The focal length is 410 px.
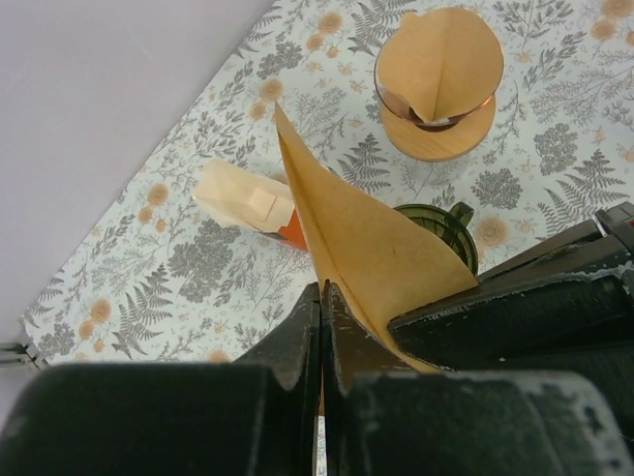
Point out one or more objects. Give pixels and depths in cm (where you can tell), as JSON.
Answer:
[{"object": "dark green dripper", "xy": [444, 230]}, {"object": "brown paper coffee filter", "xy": [367, 248], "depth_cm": 15.6}]

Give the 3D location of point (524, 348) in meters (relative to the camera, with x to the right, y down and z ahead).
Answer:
(0.067, 0.035, 0.128)

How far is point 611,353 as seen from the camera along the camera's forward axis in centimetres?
11.2

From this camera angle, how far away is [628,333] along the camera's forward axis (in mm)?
109

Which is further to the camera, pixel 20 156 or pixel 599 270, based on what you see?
pixel 20 156

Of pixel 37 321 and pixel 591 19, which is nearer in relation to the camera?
pixel 591 19

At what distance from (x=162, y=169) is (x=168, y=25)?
22.6 centimetres

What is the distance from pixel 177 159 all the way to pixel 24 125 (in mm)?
217

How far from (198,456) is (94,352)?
74.8cm

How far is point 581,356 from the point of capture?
0.384ft

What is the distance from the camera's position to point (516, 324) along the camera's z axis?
126 mm

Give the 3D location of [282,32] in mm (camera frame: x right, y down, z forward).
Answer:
(-58, -351, 690)

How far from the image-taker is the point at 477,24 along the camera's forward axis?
36.0 cm

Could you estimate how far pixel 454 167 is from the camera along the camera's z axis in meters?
0.557

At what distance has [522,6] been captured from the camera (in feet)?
1.891

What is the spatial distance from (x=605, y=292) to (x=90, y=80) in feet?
2.133

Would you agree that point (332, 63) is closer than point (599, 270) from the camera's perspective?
No

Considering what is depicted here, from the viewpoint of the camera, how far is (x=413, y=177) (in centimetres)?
57.1
